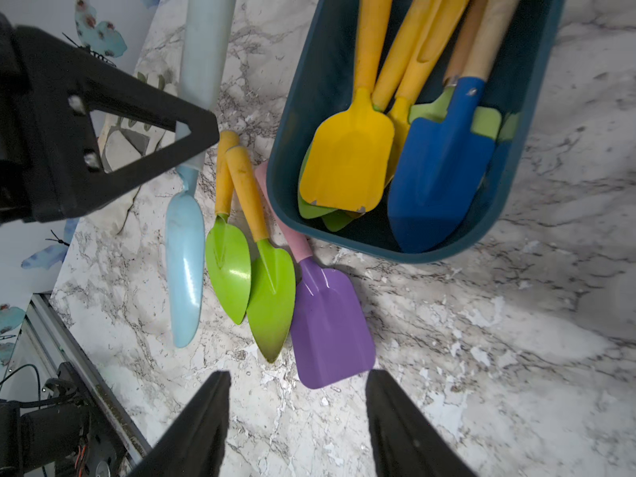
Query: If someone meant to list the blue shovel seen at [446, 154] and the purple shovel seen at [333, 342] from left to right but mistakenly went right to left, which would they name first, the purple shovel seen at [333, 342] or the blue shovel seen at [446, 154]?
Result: The blue shovel
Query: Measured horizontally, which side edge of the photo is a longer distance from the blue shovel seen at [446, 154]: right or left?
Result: Left
